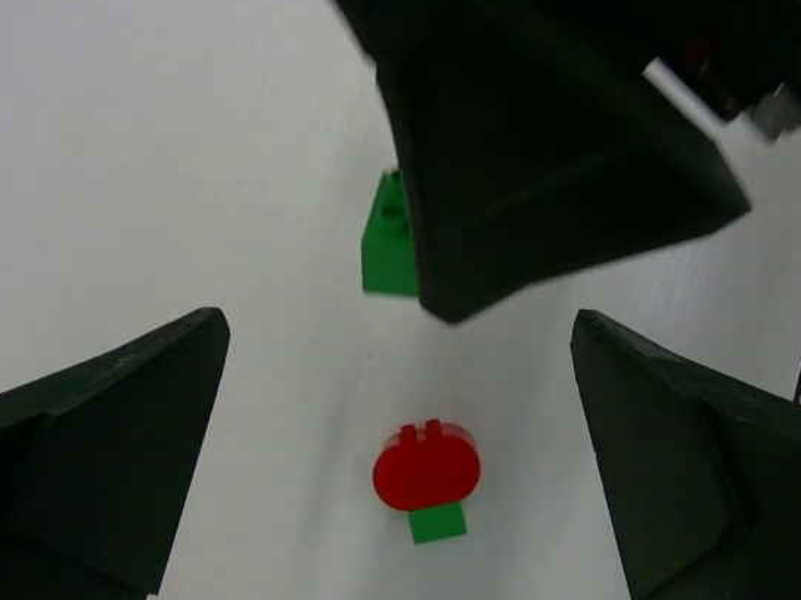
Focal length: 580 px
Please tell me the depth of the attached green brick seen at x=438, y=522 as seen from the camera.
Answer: 12.9 in.
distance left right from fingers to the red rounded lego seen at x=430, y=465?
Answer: Right 0.5 in.
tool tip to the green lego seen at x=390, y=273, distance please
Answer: 0.5 in.
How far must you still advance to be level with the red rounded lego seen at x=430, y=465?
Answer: 1.4 in.
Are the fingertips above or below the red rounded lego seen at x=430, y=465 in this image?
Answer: Above.
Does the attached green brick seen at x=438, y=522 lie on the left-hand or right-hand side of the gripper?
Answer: Right.
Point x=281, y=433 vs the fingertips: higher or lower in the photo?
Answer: Lower.
